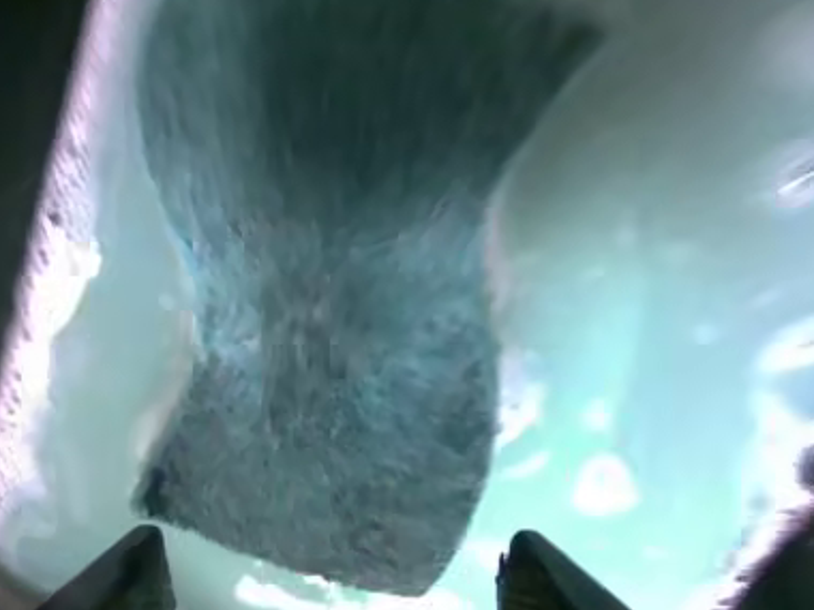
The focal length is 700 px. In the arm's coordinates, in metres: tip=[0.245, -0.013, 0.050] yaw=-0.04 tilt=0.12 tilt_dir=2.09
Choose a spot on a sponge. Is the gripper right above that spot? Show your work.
Sponge: at (320, 341)
Where the gripper would land: (340, 430)
Offset right in the picture ≈ -0.004 m
Offset up in the picture ≈ 0.018 m
Picture right, in the arm's axes = (cos(yaw), sin(yaw)) = (cos(-0.04), sin(-0.04)) = (0.999, -0.040)
Picture up, in the arm's axes = (-sin(yaw), cos(yaw)) = (0.040, 0.999)
Move = offset right * picture right + offset up * picture up = -0.004 * (0.999, -0.040) + 0.018 * (0.040, 0.999) = (-0.003, 0.018) m
Target = tip + move = (0.245, -0.013) + (-0.003, 0.018) = (0.242, 0.005) m
Distance to move = sqrt((-0.003)^2 + 0.018^2) = 0.018 m
Lined up (within 0.02 m)? 0.018 < 0.02, so yes
